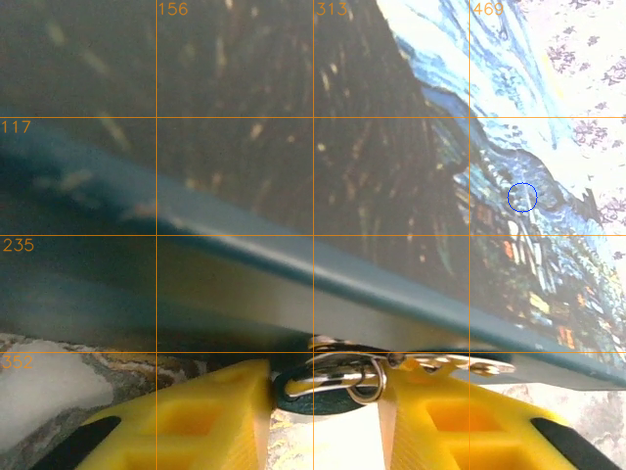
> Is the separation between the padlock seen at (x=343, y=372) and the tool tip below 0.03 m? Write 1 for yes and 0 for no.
1
